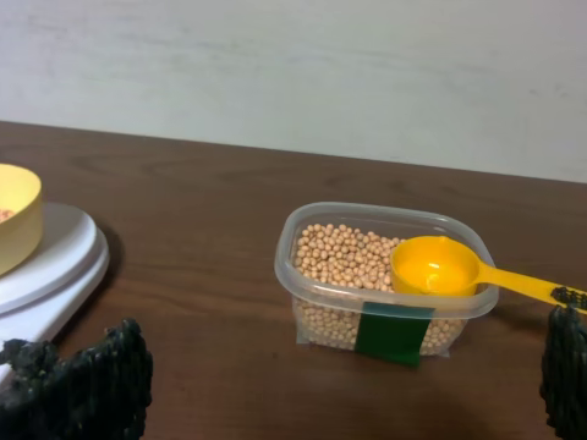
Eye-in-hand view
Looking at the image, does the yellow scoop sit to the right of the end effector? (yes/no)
yes
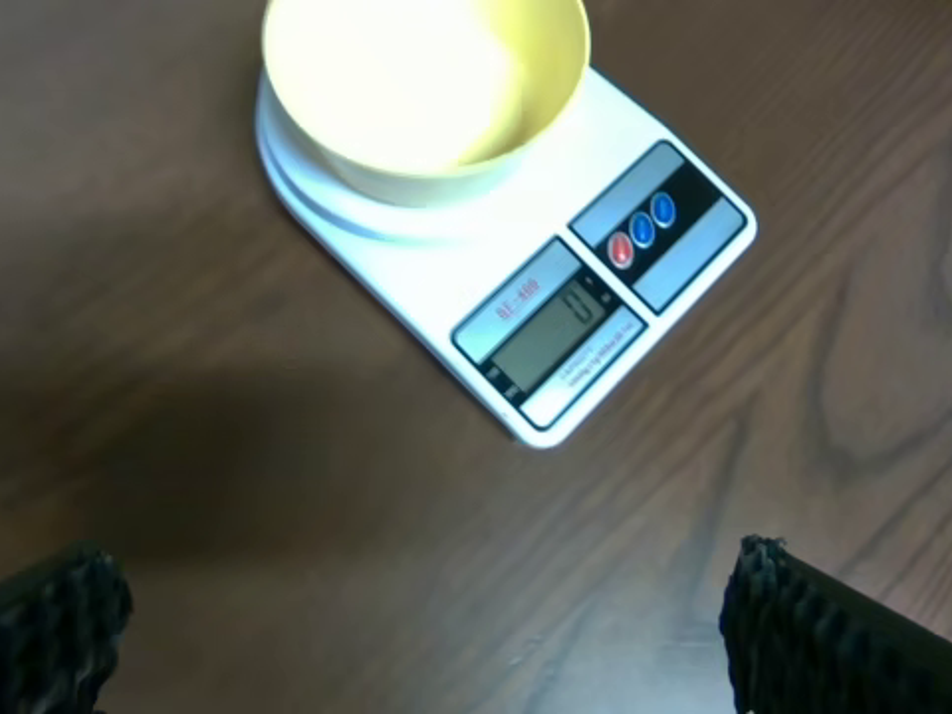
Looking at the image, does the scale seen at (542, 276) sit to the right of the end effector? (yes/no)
yes
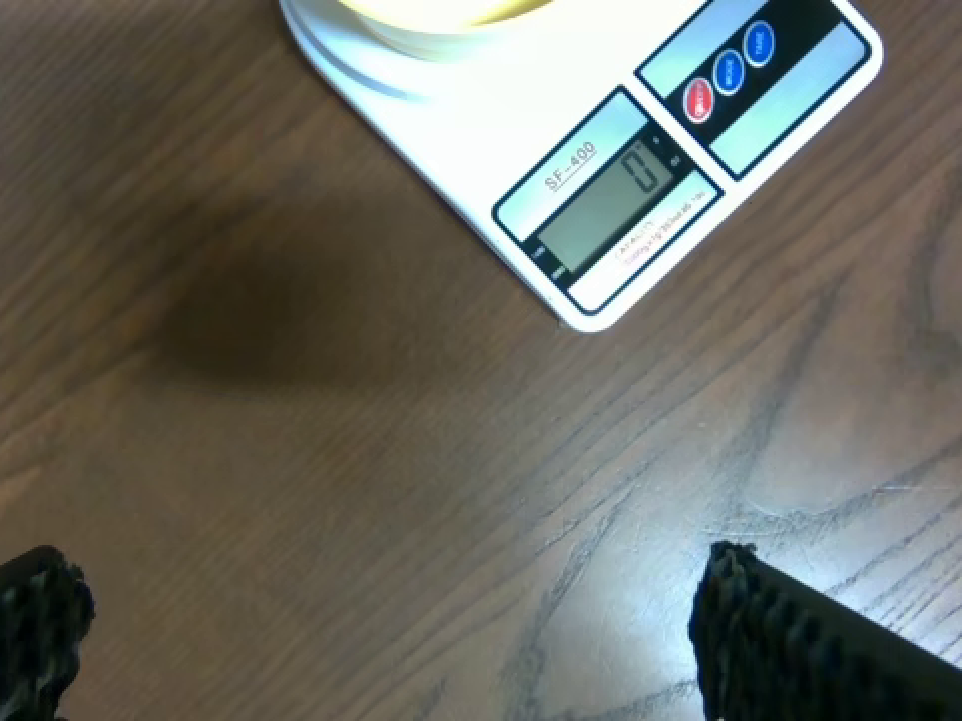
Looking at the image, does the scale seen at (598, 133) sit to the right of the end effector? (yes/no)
yes
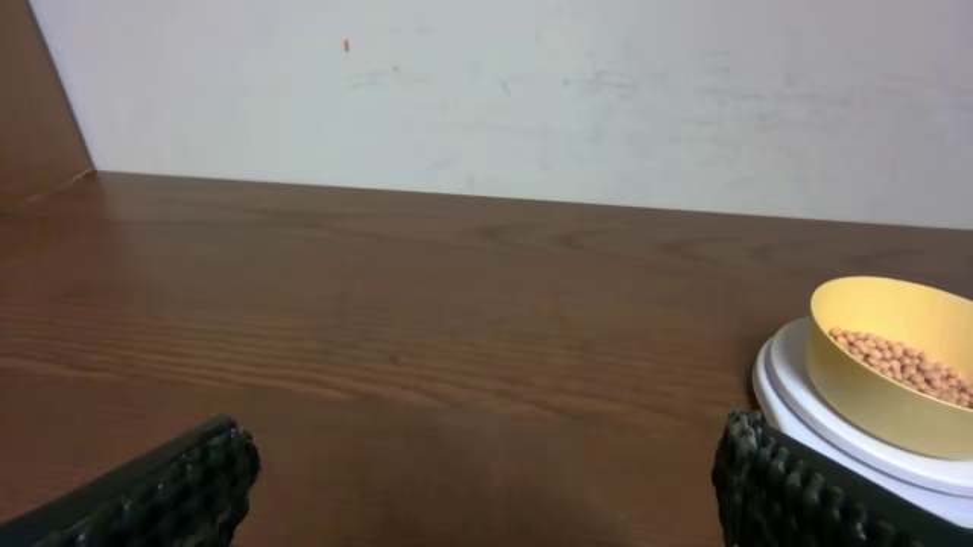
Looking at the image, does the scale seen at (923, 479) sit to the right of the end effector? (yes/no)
yes
